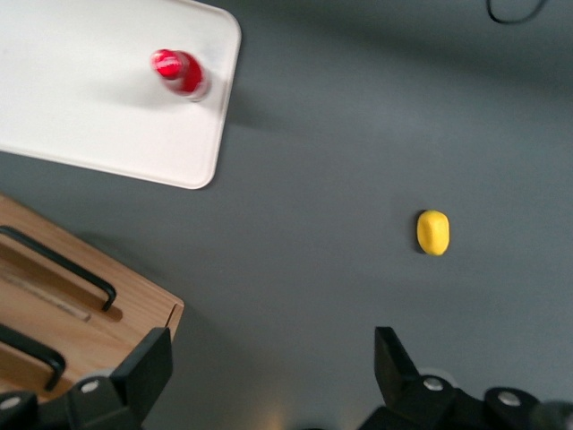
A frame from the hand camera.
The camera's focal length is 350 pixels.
I want to know how far the spot at pixel x=470, y=367 is from the camera. (Unit: cm) Answer in JSON. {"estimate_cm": 73.0}
Which has the larger depth value, the tray at x=81, y=98 or the spot at pixel x=365, y=412? Answer in JSON. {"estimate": "spot at pixel x=365, y=412"}
what is distance between the tray at x=81, y=98 and the spot at pixel x=5, y=312
(Unit: cm) Answer in JSON. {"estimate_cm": 30.7}
Distance of the spot at pixel x=554, y=377 from the lens in cm? Answer in JSON. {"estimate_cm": 77.1}
Depth check: is the spot at pixel x=5, y=312 in front of the spot at pixel x=372, y=264 from the camera's point of view? Answer in JSON. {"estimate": true}
What is the true 3D distance from the spot at pixel x=470, y=367 to the spot at pixel x=554, y=377 in cm? Answer in JSON. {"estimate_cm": 21.8}
Guess how far the spot at pixel x=149, y=261 is from the lens. (Unit: cm) Answer in JSON. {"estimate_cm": 57.7}
